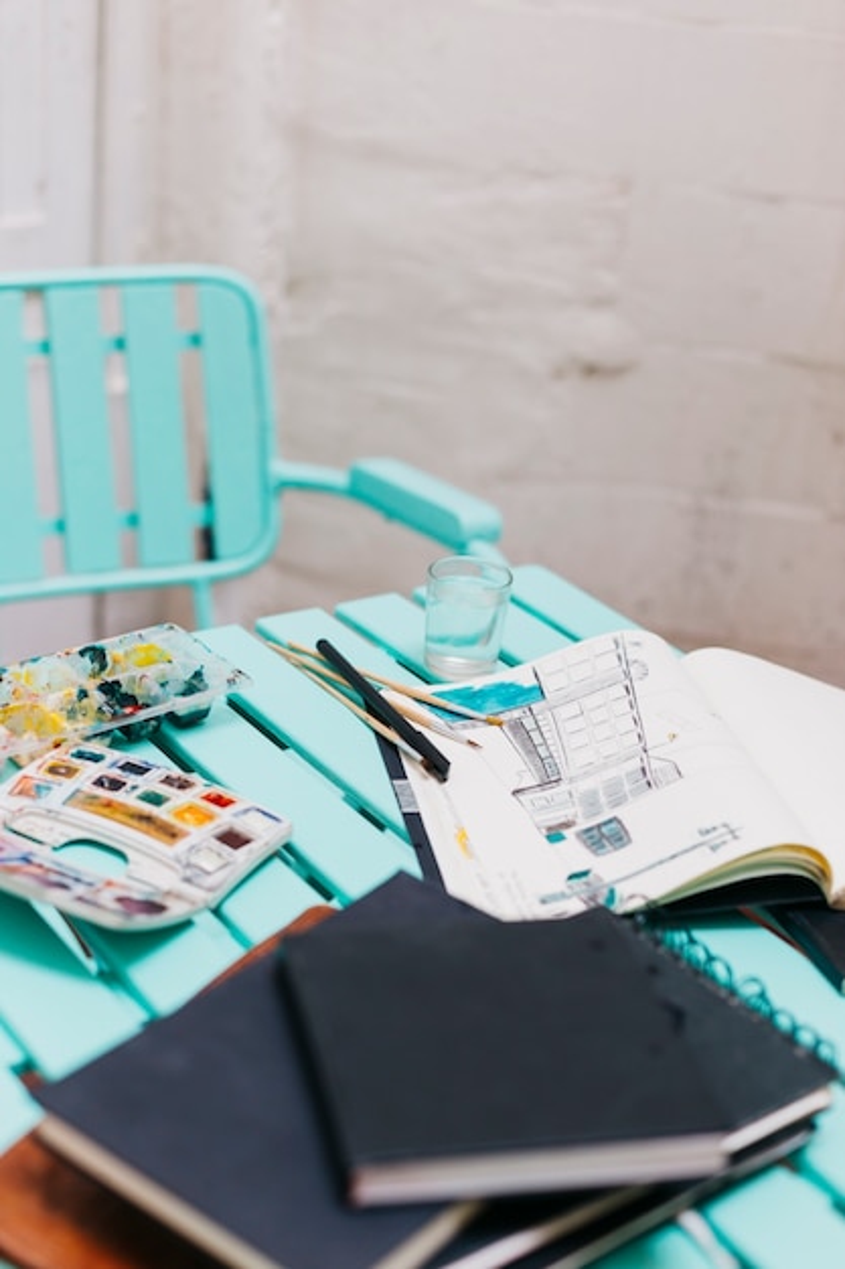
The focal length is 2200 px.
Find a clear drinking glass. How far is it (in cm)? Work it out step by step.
Position in the image: (465, 615)
Edges: (456, 678), (473, 556)
Apparent span = √((473 − 456)² + (678 − 556)²) = 123 px
True span ≈ 8.5 cm
Distance = focal length × true span ÷ apparent span = 2200 × 8.5 ÷ 123 = 152.0 cm
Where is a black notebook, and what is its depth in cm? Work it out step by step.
Position in the image: (531, 1059)
Edges: (304, 1030), (827, 1091)
Apparent span = √((827 − 304)² + (1091 − 1030)²) = 527 px
True span ≈ 24.8 cm
Distance = focal length × true span ÷ apparent span = 2200 × 24.8 ÷ 527 = 103.5 cm
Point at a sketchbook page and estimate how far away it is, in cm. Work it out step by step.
Position in the image: (592, 785)
Edges: (402, 805), (754, 769)
Apparent span = √((754 − 402)² + (805 − 769)²) = 354 px
True span ≈ 21.4 cm
Distance = focal length × true span ÷ apparent span = 2200 × 21.4 ÷ 354 = 133.0 cm
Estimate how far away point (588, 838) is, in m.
1.288
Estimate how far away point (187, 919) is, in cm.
119.9
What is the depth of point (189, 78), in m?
2.240
